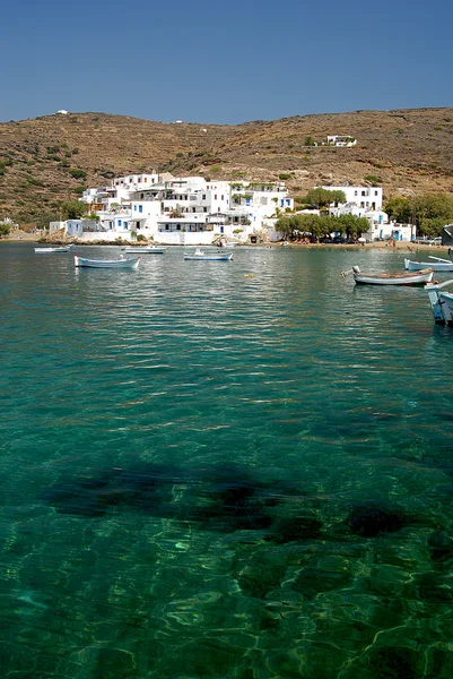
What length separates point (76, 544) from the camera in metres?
7.42

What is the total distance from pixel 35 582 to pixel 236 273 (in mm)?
47615

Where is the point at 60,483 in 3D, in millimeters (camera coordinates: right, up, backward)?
(-2280, -1977, -9070)

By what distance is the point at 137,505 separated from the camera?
839 cm

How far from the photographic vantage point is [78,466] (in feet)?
31.8

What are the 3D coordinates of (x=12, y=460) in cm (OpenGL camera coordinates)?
(-322, -182, -997)

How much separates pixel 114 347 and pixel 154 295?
16.2 metres

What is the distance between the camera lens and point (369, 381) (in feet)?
50.4

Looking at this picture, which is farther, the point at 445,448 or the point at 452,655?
the point at 445,448

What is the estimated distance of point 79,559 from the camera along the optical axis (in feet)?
23.4

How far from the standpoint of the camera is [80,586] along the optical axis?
21.7ft

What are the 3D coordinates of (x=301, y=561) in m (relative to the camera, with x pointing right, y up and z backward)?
(0.79, -2.36, -7.04)

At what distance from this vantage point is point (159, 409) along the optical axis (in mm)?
12883

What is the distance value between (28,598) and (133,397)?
24.2 feet

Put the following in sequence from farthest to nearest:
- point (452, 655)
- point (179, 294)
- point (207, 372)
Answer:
point (179, 294) → point (207, 372) → point (452, 655)

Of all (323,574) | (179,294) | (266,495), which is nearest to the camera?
(323,574)

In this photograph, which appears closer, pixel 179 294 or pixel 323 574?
pixel 323 574

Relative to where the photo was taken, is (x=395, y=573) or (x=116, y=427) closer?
(x=395, y=573)

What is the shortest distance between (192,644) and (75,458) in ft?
15.7

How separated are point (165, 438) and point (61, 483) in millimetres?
2364

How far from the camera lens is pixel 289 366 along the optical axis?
1706 cm

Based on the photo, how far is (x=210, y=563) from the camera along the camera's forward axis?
7059mm

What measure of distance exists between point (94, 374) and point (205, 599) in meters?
10.1
